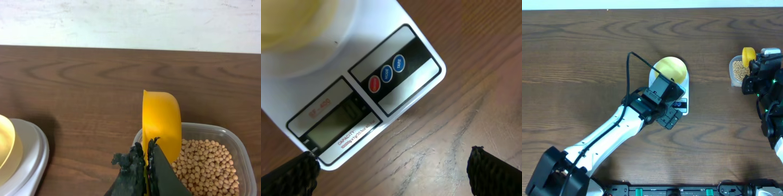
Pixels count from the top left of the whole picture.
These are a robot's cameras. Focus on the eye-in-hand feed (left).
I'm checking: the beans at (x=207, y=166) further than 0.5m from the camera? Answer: No.
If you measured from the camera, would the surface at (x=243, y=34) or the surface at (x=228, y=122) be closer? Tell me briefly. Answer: The surface at (x=228, y=122) is nearer.
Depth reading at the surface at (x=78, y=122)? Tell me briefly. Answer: It's about 0.364m away.
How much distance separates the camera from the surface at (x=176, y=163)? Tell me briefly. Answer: Approximately 0.257m.
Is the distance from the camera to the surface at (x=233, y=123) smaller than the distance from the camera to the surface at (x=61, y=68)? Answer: Yes.
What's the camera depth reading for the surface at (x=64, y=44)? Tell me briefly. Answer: Depth: 0.518m.
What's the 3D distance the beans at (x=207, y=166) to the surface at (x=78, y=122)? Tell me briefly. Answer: 0.250m or so.
